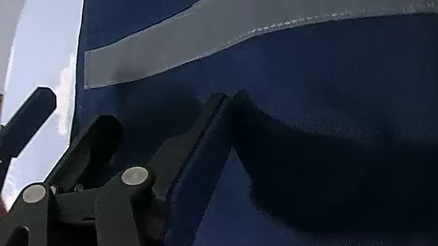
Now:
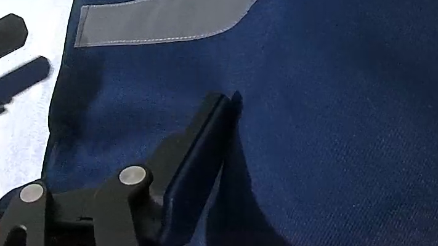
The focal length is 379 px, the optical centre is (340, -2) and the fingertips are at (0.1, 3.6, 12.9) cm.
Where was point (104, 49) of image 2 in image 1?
[107, 88]
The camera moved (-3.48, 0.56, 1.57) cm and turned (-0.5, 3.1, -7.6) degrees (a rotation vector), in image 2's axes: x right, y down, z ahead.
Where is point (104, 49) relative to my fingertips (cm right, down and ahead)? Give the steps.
Match in image 1: (107, 88)
Lens distortion: too large to triangulate
Depth by eye ≈ 15.3 cm
Right of the camera ≈ -11.2 cm
Down from the camera ≈ 2.4 cm
From the fingertips = (right, down, depth) - fingertips = (-11.2, 2.4, 15.3) - (0.1, 3.6, 12.9) = (-11.3, -1.2, 2.4) cm
Between the fingers? no
